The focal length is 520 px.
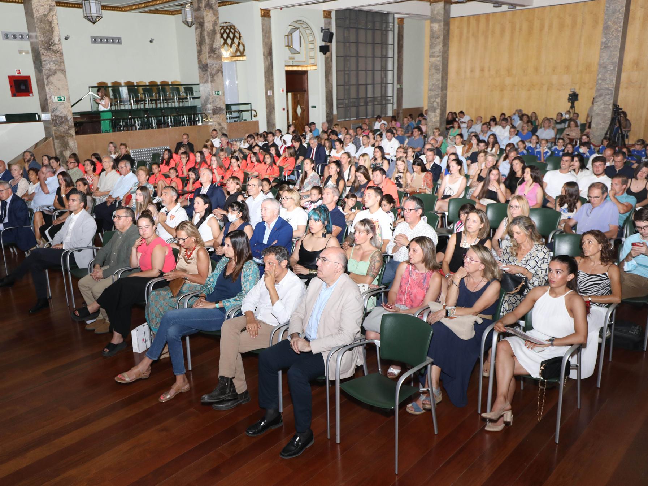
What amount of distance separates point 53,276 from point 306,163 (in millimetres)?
3774

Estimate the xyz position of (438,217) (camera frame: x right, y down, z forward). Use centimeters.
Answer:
(130, -29, 598)

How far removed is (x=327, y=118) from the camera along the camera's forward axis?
1859cm

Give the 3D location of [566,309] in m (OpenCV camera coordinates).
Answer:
(1.55, 0.43, 3.38)

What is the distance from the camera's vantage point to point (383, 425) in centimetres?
345

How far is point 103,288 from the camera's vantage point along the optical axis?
477cm

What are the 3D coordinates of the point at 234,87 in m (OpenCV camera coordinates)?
(-2.96, -5.15, 17.17)

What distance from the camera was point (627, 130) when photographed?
1290 centimetres

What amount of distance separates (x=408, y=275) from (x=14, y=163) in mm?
10618

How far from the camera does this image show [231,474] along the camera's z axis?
299 cm

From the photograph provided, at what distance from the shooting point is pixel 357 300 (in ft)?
11.1

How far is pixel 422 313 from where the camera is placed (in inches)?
147

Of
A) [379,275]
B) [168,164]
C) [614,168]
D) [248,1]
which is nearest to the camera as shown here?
[379,275]

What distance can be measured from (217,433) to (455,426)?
154cm

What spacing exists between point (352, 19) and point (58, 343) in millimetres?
17288

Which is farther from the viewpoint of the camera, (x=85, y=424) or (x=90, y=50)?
(x=90, y=50)

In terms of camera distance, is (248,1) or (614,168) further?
(248,1)

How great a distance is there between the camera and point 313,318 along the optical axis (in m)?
3.51

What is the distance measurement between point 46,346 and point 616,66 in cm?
1098

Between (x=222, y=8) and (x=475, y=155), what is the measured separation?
35.1ft

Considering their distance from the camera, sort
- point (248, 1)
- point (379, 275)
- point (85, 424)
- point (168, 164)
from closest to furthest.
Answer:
1. point (85, 424)
2. point (379, 275)
3. point (168, 164)
4. point (248, 1)

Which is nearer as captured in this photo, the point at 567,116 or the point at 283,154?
the point at 283,154

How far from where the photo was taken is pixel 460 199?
624 centimetres
